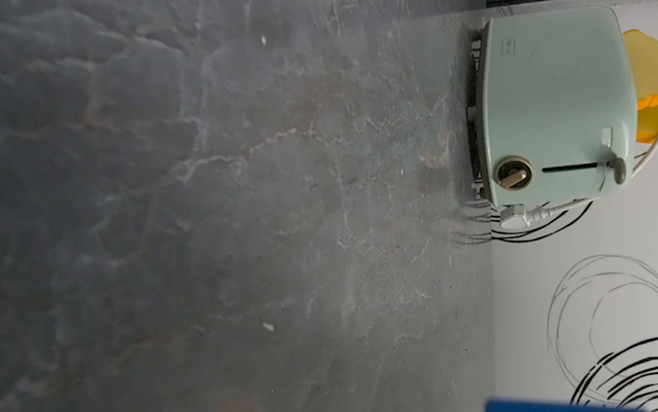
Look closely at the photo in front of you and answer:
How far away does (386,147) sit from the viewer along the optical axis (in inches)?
9.72

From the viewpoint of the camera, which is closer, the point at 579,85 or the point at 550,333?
the point at 579,85

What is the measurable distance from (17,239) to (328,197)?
108mm

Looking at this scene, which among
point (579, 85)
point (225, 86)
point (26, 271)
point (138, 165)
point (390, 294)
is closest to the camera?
point (26, 271)

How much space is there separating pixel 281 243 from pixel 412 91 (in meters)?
0.179

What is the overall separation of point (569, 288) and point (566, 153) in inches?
12.00

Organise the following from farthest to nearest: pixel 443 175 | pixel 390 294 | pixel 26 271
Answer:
pixel 443 175, pixel 390 294, pixel 26 271

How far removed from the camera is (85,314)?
0.091 metres

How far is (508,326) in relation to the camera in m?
0.728

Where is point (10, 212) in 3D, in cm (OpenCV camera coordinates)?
(-4.2, 0.1, 8.1)

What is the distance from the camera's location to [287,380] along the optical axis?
0.147 m

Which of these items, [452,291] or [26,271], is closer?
[26,271]

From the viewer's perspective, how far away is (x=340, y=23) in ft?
0.662

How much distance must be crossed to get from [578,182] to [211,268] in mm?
461

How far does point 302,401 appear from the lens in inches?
6.08

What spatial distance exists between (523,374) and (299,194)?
2.196ft

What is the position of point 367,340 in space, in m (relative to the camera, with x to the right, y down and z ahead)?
(0.016, 0.052, 0.207)

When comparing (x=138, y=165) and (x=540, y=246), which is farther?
(x=540, y=246)

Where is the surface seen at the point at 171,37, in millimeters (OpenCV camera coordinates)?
(-30, -31, 115)

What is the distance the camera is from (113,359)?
95 mm

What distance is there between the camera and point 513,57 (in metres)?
0.530

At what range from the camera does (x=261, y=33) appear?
0.148m

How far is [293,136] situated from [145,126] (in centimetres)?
5.9
